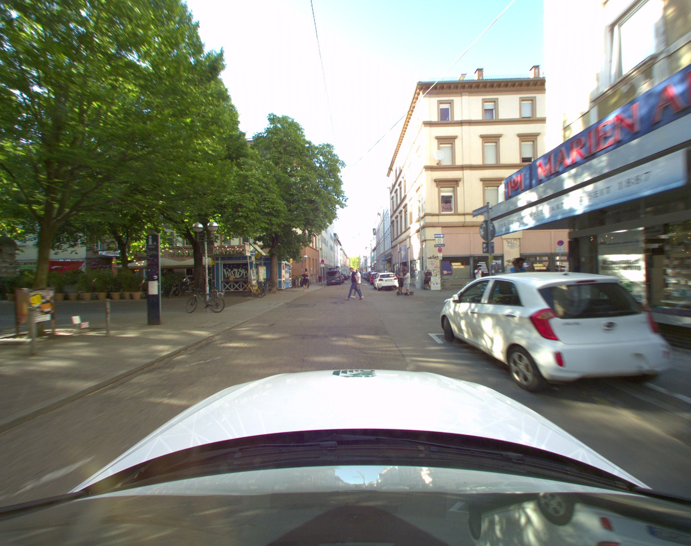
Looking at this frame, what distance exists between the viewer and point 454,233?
2048cm

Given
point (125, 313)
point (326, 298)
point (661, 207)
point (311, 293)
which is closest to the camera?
point (661, 207)

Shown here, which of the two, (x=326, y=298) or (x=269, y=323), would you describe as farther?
(x=326, y=298)

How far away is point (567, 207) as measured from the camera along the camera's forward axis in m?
4.99

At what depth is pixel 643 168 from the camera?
12.1 ft

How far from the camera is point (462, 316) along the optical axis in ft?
16.1

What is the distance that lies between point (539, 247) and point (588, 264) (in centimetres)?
1647

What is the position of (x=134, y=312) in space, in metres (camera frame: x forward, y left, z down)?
(11.67, 9.75, 1.81)

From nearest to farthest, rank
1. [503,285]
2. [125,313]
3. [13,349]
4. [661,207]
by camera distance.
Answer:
[503,285], [13,349], [661,207], [125,313]

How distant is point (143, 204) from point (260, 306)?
21.4 feet

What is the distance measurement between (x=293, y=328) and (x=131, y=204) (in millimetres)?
5877

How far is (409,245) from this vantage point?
2671 centimetres

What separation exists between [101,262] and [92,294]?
22.3 meters

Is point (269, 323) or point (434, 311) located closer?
point (269, 323)

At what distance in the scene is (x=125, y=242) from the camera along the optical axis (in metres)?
20.5

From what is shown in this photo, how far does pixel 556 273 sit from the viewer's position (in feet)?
11.8

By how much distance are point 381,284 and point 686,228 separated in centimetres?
1694

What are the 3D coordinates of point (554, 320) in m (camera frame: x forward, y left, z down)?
(3.13, -2.47, 0.59)

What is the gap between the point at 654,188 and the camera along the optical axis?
356cm

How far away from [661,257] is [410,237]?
21.0m

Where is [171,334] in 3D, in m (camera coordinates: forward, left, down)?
(6.70, 4.65, 1.63)

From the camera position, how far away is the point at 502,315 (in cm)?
373
